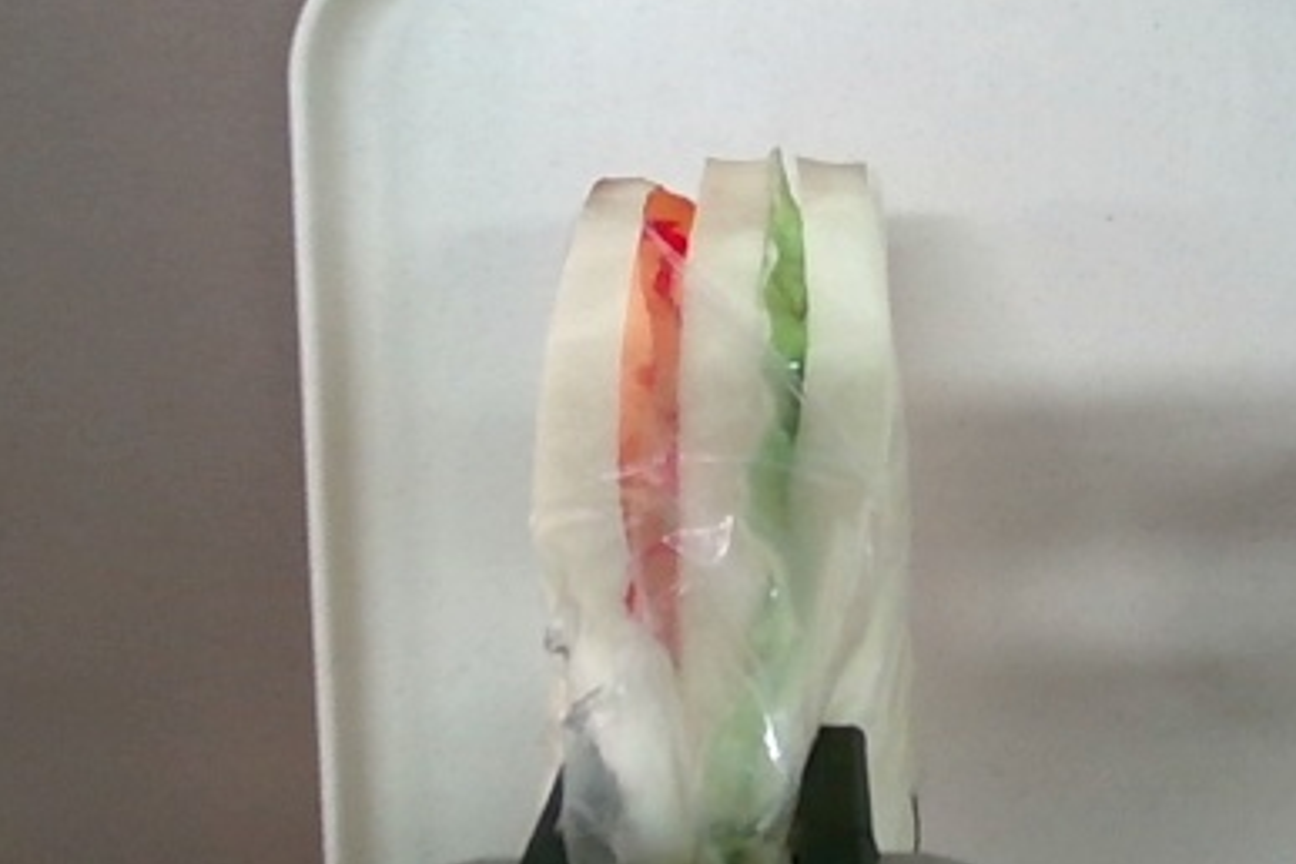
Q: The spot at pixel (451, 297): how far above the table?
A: 0.0 cm.
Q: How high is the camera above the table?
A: 25.9 cm.
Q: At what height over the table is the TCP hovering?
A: 10.2 cm.
